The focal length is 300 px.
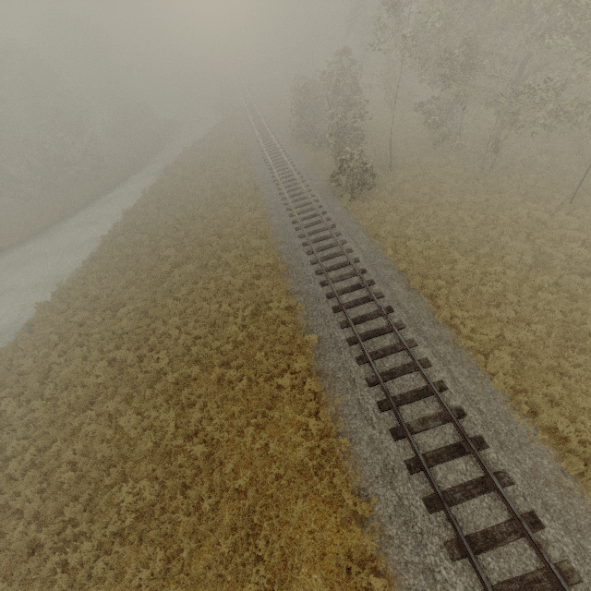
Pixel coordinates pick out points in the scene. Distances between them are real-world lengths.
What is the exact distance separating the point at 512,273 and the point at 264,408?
41.5ft

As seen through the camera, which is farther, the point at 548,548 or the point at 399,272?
the point at 399,272

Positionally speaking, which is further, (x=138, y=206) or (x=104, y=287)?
(x=138, y=206)

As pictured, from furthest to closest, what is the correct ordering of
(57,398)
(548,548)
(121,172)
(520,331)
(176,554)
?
1. (121,172)
2. (57,398)
3. (520,331)
4. (176,554)
5. (548,548)

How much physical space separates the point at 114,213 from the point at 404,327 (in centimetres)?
3174

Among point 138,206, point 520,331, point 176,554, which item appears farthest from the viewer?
point 138,206

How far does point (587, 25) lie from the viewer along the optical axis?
15.1 m

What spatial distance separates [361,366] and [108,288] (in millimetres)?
17908

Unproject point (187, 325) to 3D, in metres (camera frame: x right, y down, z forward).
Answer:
(-5.79, 1.61, 15.90)

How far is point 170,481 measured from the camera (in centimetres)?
1013

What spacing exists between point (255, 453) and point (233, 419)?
1.92 metres

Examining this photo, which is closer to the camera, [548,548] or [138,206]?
[548,548]

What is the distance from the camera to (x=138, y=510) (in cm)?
1030

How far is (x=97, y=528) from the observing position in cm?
995

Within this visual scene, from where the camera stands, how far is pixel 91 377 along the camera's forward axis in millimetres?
14594

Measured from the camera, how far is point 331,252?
17188 mm

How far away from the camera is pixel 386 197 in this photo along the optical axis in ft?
68.1

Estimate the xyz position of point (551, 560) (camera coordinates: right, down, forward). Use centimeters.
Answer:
(607, 627, 700)

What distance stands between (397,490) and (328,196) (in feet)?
62.8
